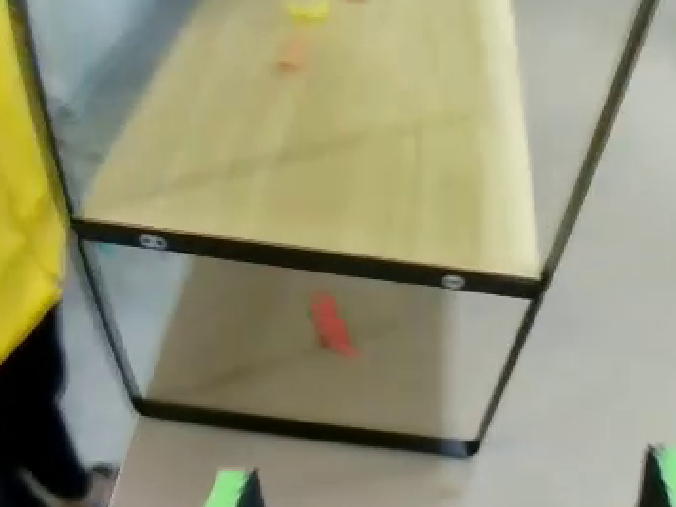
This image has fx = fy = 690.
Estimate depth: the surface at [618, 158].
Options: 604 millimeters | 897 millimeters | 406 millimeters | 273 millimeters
604 millimeters
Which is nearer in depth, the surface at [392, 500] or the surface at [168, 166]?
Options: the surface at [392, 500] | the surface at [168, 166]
the surface at [168, 166]
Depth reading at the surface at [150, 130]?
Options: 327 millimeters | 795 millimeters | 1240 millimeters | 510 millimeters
327 millimeters
